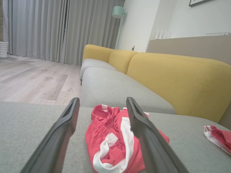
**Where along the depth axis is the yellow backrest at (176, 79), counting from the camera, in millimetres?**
889 mm, roughly.

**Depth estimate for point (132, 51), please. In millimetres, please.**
1847 mm from the camera.

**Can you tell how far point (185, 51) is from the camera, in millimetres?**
The camera is 1288 mm from point (185, 51).

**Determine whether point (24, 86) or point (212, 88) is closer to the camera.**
Point (212, 88) is nearer the lens.

